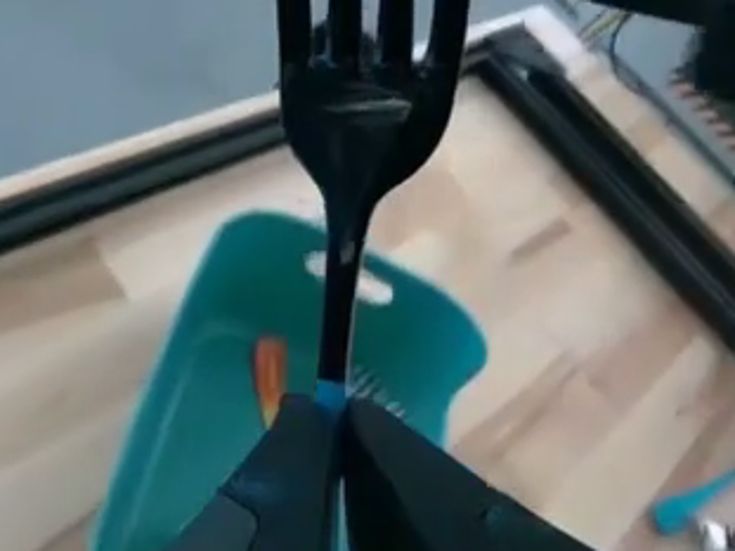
Q1. Who's closer to the camera, the spot at (561,452) or the spot at (428,377)?
A1. The spot at (428,377)

Q2. Who's closer to the camera, the spot at (254,310) or the spot at (537,98)?
A2. The spot at (254,310)

Q3. Who's closer to the camera, the spot at (462,214) or the spot at (376,65)?
A3. The spot at (376,65)

Q4. Is it more than 86cm from the camera to the spot at (667,540)?
A4. No

Q5. The spot at (462,214) from the spot at (428,377), distance?
A5. 19.0cm

Q6. How far is the spot at (561,452) from the spot at (376,65)?
A6. 40.9cm

Q7. How far is the spot at (667,540) to the spot at (254,310)?
A7. 28.8cm

